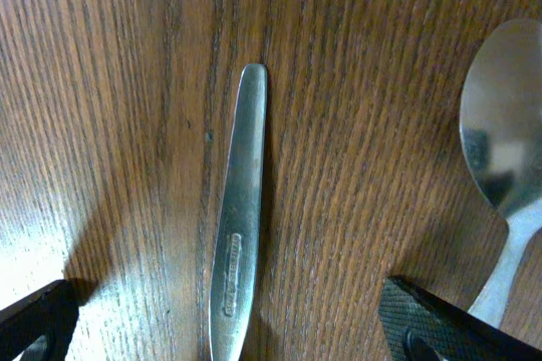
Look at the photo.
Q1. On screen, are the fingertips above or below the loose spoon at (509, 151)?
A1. The fingertips appear below the loose spoon at (509, 151) in the picture.

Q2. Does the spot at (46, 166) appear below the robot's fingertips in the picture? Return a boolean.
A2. False.

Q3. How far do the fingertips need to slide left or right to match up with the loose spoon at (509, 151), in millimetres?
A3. For the loose spoon at (509, 151): 63 millimetres to the right.

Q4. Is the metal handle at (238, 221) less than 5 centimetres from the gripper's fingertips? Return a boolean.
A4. True

